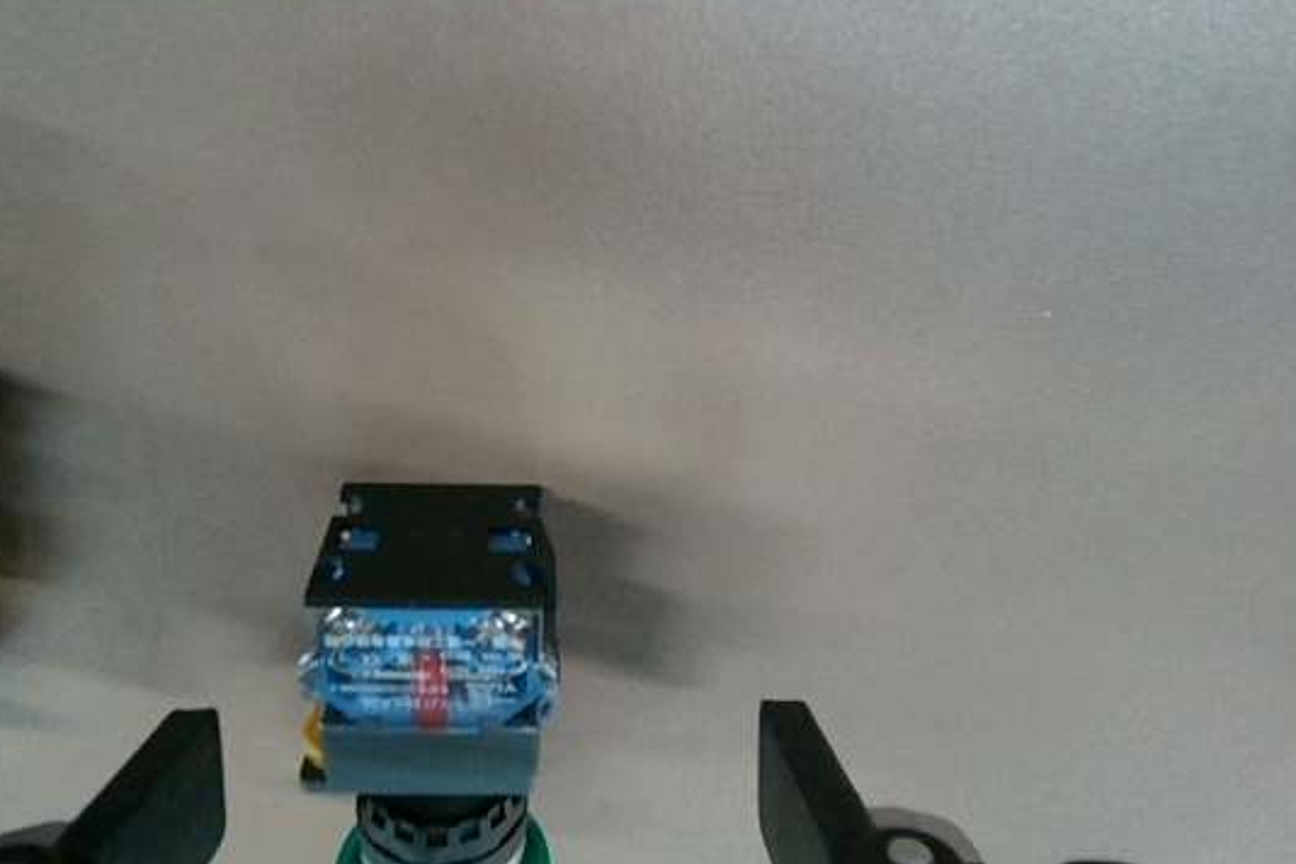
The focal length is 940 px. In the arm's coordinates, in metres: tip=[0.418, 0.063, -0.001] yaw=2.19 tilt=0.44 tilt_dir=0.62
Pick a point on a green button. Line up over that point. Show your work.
Green button: at (428, 712)
Going straight down, the gripper lands at: (494, 727)
Offset right in the image ~ -0.008 m
Offset up in the image ~ 0.025 m
Image right, in the arm's axes = (cos(yaw), sin(yaw)) = (cos(2.19), sin(2.19)) = (-0.580, 0.814)
Image up, in the arm's axes = (-sin(yaw), cos(yaw)) = (-0.814, -0.580)
Move = offset right * image right + offset up * image up = -0.008 * (-0.580, 0.814) + 0.025 * (-0.814, -0.580) = (-0.016, -0.021) m
Goal = tip + move = (0.418, 0.063) + (-0.016, -0.021) = (0.402, 0.042) m
Distance to move = sqrt((-0.016)**2 + (-0.021)**2) = 0.026 m
Lined up to begin with (within 0.02 m)? 0.026 >= 0.02, so no
